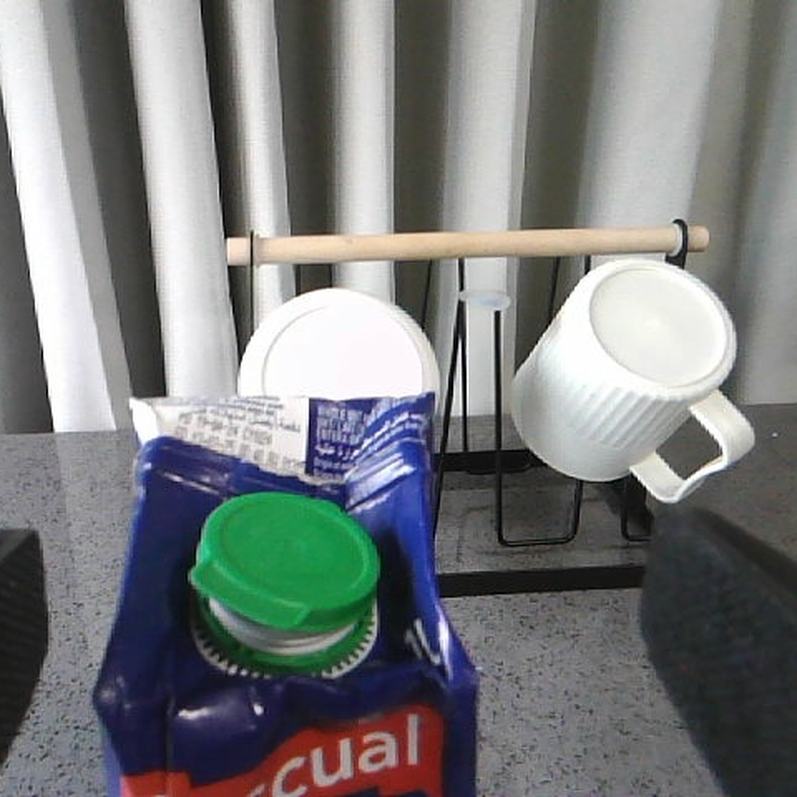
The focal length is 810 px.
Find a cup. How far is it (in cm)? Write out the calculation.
Pixel: (635, 356)
Endpoints: (551, 322), (744, 454)
Span in the image = √((744 - 551)² + (454 - 322)²) = 234 px
Real span ≈ 10.0 cm
Distance from the camera = focal length × real span / span in the image = 810 × 10.0 / 234 = 34.6 cm
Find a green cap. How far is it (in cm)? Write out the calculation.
Pixel: (284, 557)
Endpoints: (199, 544), (376, 580)
Span in the image = √((376 - 199)² + (580 - 544)²) = 181 px
Real span ≈ 2.9 cm
Distance from the camera = focal length × real span / span in the image = 810 × 2.9 / 181 = 13.0 cm
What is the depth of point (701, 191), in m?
0.596
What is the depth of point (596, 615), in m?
0.404
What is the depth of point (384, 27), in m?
0.484
